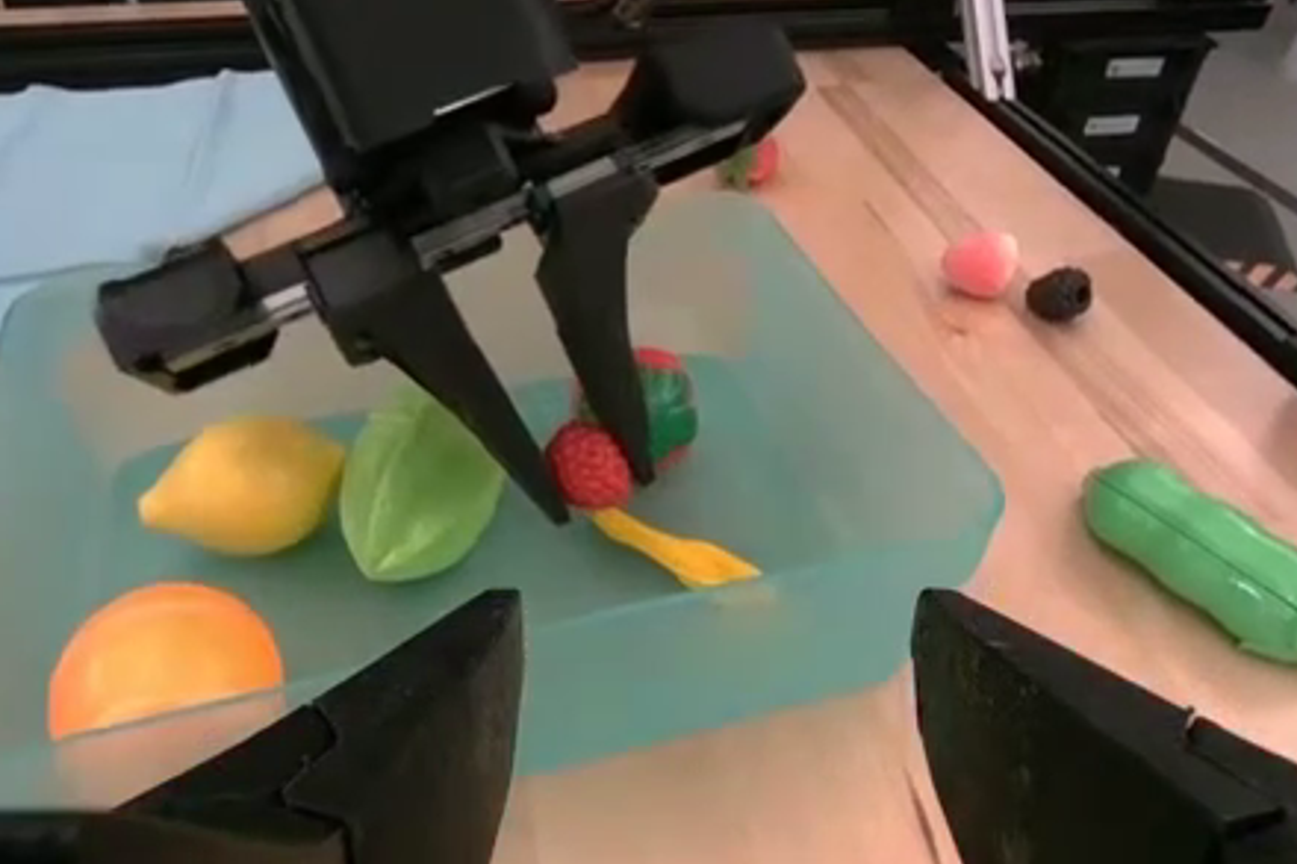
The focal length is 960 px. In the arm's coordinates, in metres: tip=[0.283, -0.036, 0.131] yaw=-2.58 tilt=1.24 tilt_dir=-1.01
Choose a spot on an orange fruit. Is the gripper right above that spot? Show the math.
Orange fruit: at (169, 659)
Going straight down, the gripper lands: below the picture
Offset right in the picture ≈ -0.116 m
Offset up in the picture ≈ 0.066 m
Picture right, in the arm's axes = (cos(yaw), sin(yaw)) = (cos(-2.58), sin(-2.58)) = (-0.846, -0.533)
Picture up, in the arm's axes = (-sin(yaw), cos(yaw)) = (0.533, -0.846)
Move = offset right · picture right + offset up · picture up = -0.116 · (-0.846, -0.533) + 0.066 · (0.533, -0.846) = (0.133, 0.006) m
Goal = tip + move = (0.283, -0.036) + (0.133, 0.006) = (0.416, -0.030) m
Distance to move = √(0.133² + 0.006²) = 0.133 m
Lined up (within 0.02 m)? 0.133 ≥ 0.02, so no
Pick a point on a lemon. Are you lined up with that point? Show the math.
Lemon: at (246, 479)
Going straight down, the gripper lands: below the picture
Offset right in the picture ≈ -0.126 m
Offset up in the picture ≈ 0.145 m
Picture right, in the arm's axes = (cos(yaw), sin(yaw)) = (cos(-2.58), sin(-2.58)) = (-0.846, -0.533)
Picture up, in the arm's axes = (-sin(yaw), cos(yaw)) = (0.533, -0.846)
Move = offset right · picture right + offset up · picture up = -0.126 · (-0.846, -0.533) + 0.145 · (0.533, -0.846) = (0.184, -0.056) m
Goal = tip + move = (0.283, -0.036) + (0.184, -0.056) = (0.467, -0.092) m
Distance to move = √(0.184² + (-0.056)²) = 0.192 m
Lined up (within 0.02 m)? 0.192 ≥ 0.02, so no
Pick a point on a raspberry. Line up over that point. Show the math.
Raspberry: at (588, 470)
Going straight down, the gripper lands: below the picture
Offset right in the picture ≈ -0.023 m
Offset up in the picture ≈ 0.121 m
Picture right, in the arm's axes = (cos(yaw), sin(yaw)) = (cos(-2.58), sin(-2.58)) = (-0.846, -0.533)
Picture up, in the arm's axes = (-sin(yaw), cos(yaw)) = (0.533, -0.846)
Move = offset right · picture right + offset up · picture up = -0.023 · (-0.846, -0.533) + 0.121 · (0.533, -0.846) = (0.084, -0.090) m
Goal = tip + move = (0.283, -0.036) + (0.084, -0.090) = (0.367, -0.126) m
Distance to move = √(0.084² + (-0.090)²) = 0.123 m
Lined up already (within 0.02 m)? 0.123 ≥ 0.02, so no
